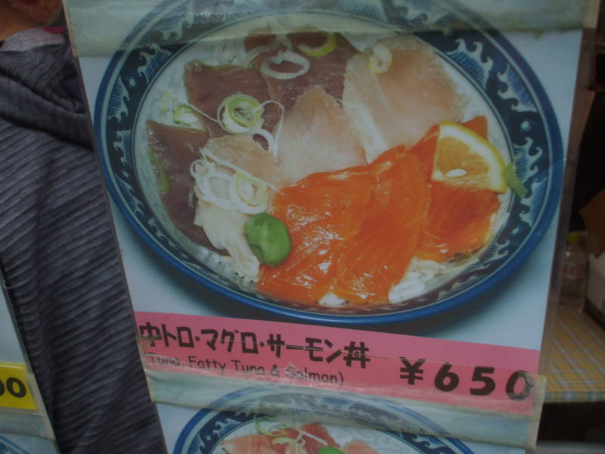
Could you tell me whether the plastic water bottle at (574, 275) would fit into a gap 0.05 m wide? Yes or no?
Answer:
No.
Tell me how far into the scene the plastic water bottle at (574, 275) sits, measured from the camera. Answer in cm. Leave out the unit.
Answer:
179.7
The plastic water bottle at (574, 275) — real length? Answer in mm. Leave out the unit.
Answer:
205
